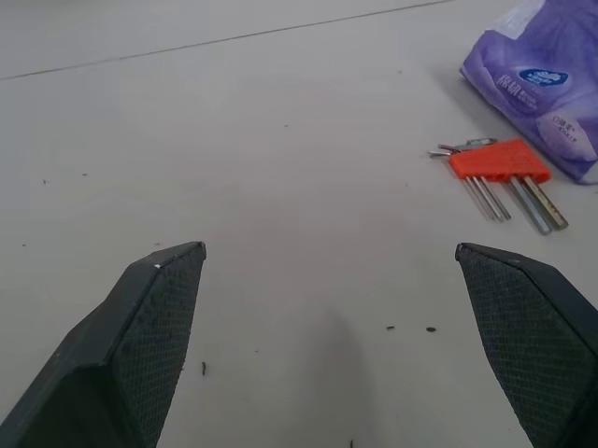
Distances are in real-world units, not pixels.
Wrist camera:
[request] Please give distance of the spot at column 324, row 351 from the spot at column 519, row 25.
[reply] Roughly 9.9 in.
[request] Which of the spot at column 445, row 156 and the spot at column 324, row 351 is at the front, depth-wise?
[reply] The spot at column 324, row 351, I think.
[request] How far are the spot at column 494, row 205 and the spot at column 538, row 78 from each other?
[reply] My estimate is 3.7 in.
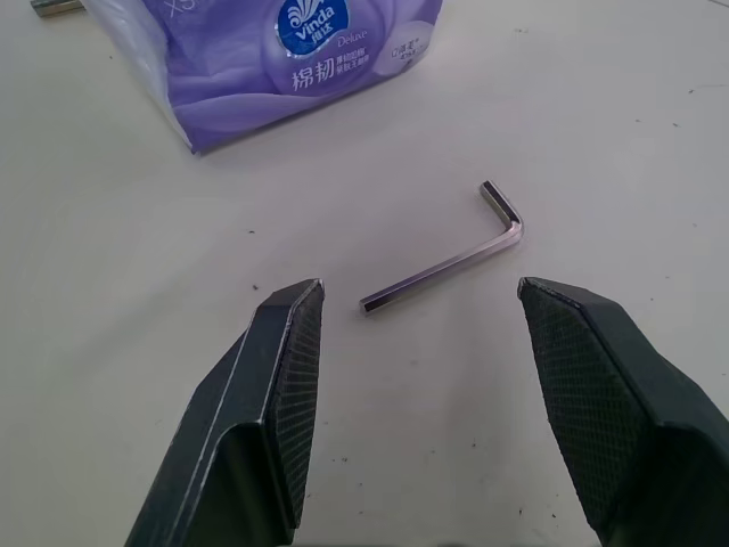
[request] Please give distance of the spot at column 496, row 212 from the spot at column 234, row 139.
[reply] Roughly 4.1 in.
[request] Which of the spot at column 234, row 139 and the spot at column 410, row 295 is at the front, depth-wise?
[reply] The spot at column 410, row 295, I think.
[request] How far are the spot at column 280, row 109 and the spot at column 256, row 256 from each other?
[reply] My estimate is 2.6 in.
